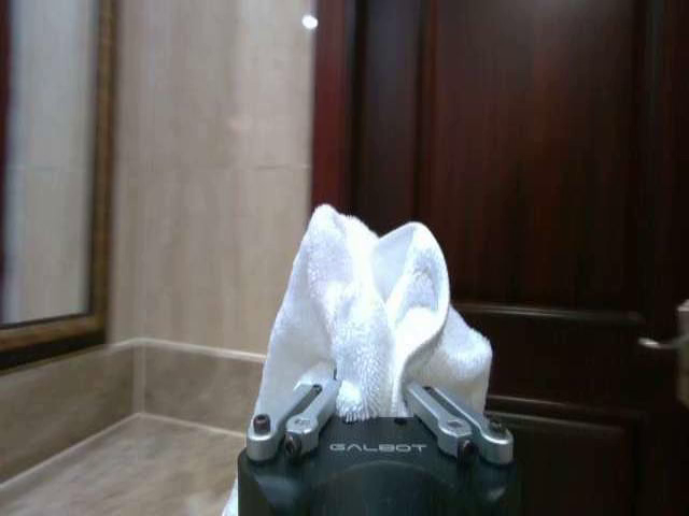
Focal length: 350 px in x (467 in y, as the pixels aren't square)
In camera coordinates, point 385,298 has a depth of 22.1 cm.
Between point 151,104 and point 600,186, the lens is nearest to point 600,186.
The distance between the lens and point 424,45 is 76.3 cm.
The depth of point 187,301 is 77.9 cm.
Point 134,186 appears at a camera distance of 75.1 cm.
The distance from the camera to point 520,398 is 71.8 cm.
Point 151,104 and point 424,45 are 61.6 cm apart.
